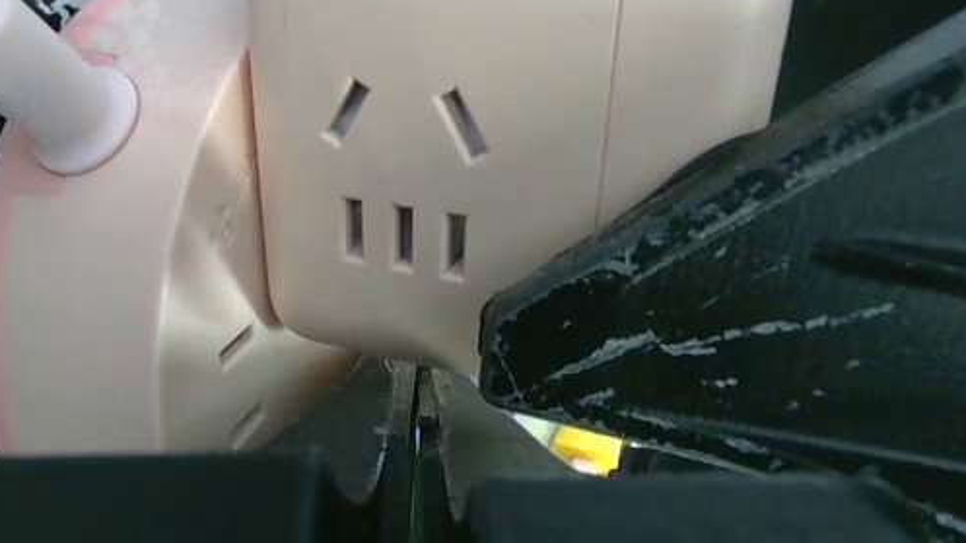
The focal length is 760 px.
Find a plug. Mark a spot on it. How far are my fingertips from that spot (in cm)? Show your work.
Where the fingertips would meet: pixel (416, 337), depth ≈ 14.9 cm
Plug: pixel (486, 74), depth ≈ 8.1 cm
Forward = object depth - fingertip depth = 8.1 - 14.9 = -6.8 cm
Right of the fingertips ≈ 0.8 cm
Down from the fingertips ≈ -3.7 cm
Distance = sqrt(forward^2 + right^2 + down^2) = sqrt((-6.8)^2 + 0.8^2 + (-3.7)^2) = 7.8 cm
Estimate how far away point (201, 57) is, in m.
0.094
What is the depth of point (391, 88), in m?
0.086
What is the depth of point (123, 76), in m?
0.093
